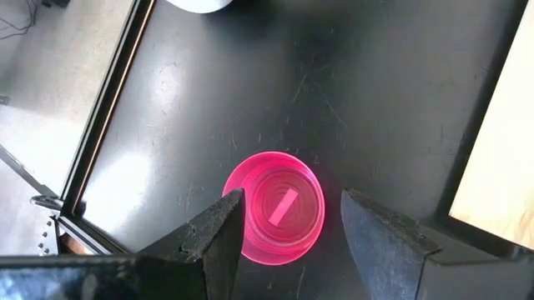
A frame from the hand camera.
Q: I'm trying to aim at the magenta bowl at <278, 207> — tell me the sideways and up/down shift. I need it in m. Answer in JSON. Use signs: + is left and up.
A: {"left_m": 0.000, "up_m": -0.118}
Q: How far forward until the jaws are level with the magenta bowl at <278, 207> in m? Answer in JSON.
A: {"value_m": 0.190}
